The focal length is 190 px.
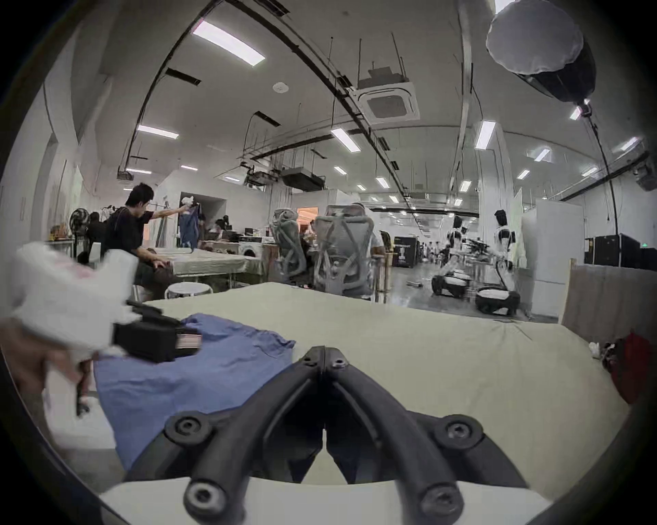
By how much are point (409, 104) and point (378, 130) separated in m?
3.457

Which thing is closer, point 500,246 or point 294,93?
point 500,246

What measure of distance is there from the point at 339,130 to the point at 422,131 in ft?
10.617

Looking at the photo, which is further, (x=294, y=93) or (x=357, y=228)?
(x=294, y=93)

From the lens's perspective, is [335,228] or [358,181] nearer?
[335,228]

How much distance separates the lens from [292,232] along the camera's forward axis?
74.66 inches

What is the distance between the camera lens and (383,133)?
539.3 centimetres

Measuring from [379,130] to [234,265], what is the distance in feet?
19.968

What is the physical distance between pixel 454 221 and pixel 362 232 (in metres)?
2.869

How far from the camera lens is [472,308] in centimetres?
246.8

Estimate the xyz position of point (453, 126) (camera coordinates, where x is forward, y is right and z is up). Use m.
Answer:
(4.134, 3.786, 4.136)

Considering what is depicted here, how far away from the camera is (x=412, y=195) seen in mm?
7319

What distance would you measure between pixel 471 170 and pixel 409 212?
2.982 m

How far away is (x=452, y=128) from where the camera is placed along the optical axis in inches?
165.33

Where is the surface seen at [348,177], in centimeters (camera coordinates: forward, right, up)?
(760.1, 83.9, 355.5)

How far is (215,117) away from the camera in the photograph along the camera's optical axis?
175.13 inches

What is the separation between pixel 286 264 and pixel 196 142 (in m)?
7.212

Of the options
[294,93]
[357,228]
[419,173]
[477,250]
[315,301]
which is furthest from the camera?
[419,173]

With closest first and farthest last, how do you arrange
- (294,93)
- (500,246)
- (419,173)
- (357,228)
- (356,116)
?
(357,228) < (500,246) < (356,116) < (294,93) < (419,173)

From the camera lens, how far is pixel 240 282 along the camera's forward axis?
7.282 feet

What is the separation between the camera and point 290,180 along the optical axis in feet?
22.448

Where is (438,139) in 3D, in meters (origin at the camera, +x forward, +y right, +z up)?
(4.909, 3.614, 4.039)

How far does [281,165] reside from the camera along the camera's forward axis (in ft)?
23.361
